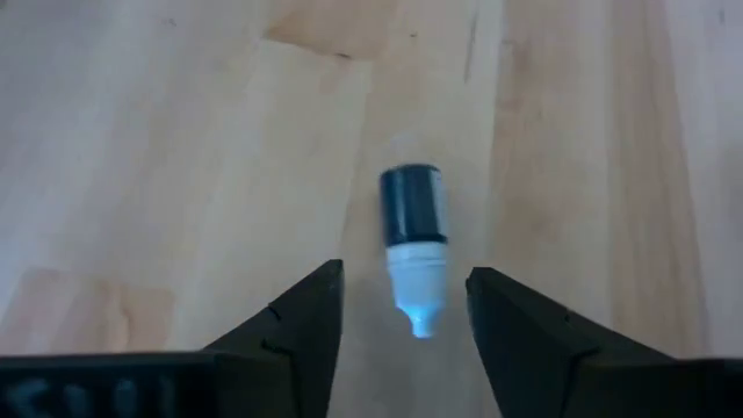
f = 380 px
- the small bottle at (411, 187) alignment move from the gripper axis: right 1 millimetre, then up 24 millimetres
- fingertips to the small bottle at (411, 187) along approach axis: 13 millimetres
